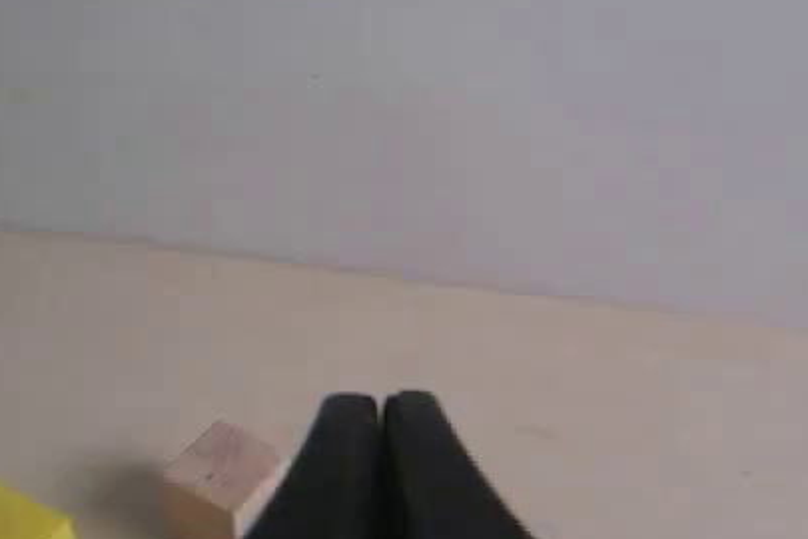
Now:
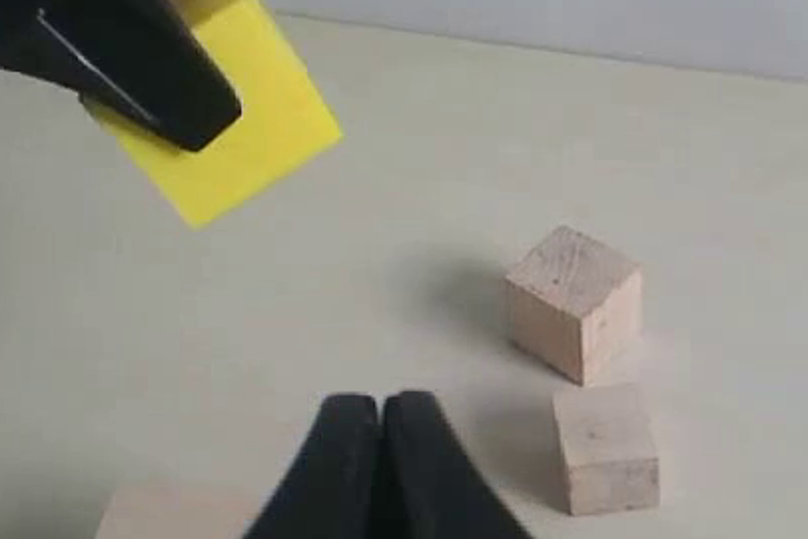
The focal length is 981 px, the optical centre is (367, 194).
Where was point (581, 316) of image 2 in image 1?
[232, 509]
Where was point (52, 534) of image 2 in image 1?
out of view
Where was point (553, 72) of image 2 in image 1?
[218, 273]
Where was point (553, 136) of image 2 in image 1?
[217, 334]
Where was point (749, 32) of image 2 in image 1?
[383, 236]
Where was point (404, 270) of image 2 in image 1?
[63, 478]
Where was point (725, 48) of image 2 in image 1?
[365, 250]
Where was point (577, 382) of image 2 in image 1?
out of view
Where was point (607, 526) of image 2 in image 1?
out of view
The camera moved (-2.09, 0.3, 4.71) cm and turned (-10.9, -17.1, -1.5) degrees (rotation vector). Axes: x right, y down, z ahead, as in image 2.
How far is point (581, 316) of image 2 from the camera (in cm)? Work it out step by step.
Match in image 1: (232, 509)
Lens distortion: small
Corrected for the turn = (232, 509) rotated by (10.9, 17.1, 1.5) degrees = (522, 312)
Disparity in x = 522 − 581 = -59 px
Pixels from centre = 522 − 367 = 155 px
Depth = (focal length × move right − pixels from centre × move ahead) ÷ disparity = (981 × (-2.09) − 155 × 4.71) ÷ (-59) = (-2050.29 − 730.05) ÷ (-59) = -2780.34 ÷ (-59) = 47.1 cm
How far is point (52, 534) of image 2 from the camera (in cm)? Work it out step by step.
Match in image 1: out of view, so can't triangulate
Depth ≈ 49.4 cm
